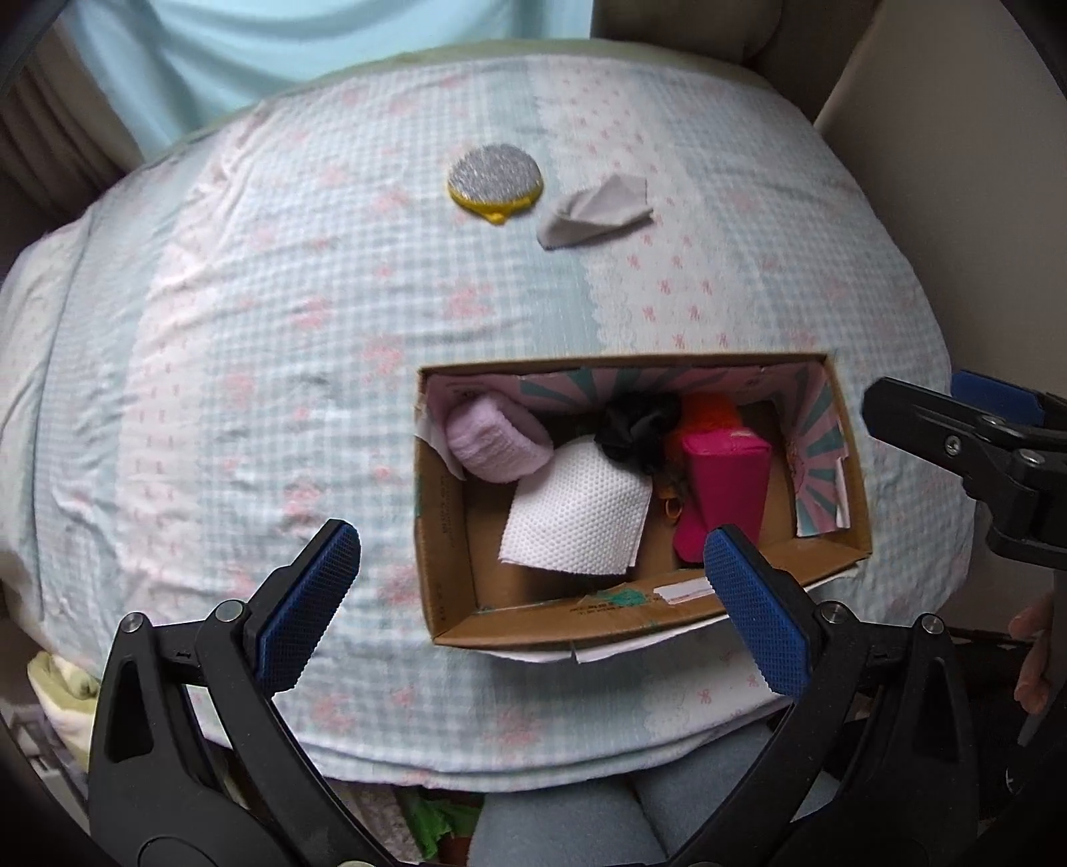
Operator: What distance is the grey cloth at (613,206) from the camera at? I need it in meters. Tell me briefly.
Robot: The estimated depth of the grey cloth at (613,206) from the camera is 0.404 m.
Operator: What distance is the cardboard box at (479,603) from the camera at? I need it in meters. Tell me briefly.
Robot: The estimated depth of the cardboard box at (479,603) from the camera is 0.286 m.
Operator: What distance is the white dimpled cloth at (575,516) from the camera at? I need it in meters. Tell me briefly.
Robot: The estimated depth of the white dimpled cloth at (575,516) from the camera is 0.270 m.
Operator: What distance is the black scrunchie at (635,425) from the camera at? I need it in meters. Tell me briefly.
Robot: The estimated depth of the black scrunchie at (635,425) from the camera is 0.273 m.
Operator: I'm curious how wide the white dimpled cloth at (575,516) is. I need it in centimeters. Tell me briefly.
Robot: The white dimpled cloth at (575,516) measures 9.5 cm across.
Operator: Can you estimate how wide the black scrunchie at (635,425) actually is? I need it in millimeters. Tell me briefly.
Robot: The breadth of the black scrunchie at (635,425) is about 45 mm.
